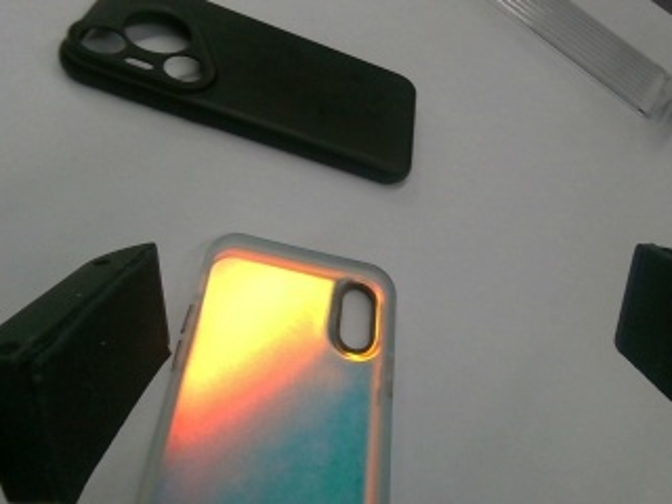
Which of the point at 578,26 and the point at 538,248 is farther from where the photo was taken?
the point at 578,26

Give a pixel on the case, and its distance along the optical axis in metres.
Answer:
(286,389), 0.160 metres

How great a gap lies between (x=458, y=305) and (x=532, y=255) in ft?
0.19

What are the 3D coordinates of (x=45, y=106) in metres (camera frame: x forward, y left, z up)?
(0.188, 0.119, 0.060)

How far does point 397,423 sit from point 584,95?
0.29 m

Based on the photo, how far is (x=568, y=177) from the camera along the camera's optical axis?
0.894ft

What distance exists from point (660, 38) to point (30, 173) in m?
0.51

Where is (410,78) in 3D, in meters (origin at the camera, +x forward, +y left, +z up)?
(0.274, -0.045, 0.105)

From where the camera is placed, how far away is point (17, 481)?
61 mm

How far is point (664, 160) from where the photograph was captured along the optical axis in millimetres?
317

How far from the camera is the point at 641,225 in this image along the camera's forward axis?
10.66 inches

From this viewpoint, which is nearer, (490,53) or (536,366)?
(536,366)

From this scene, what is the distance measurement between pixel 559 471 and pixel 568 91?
263 millimetres

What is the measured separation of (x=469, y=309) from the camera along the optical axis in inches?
7.93

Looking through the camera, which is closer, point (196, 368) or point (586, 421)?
point (196, 368)

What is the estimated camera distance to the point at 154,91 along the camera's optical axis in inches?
7.77

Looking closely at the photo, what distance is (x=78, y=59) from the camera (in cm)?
19.2

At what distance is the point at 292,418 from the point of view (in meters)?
0.16
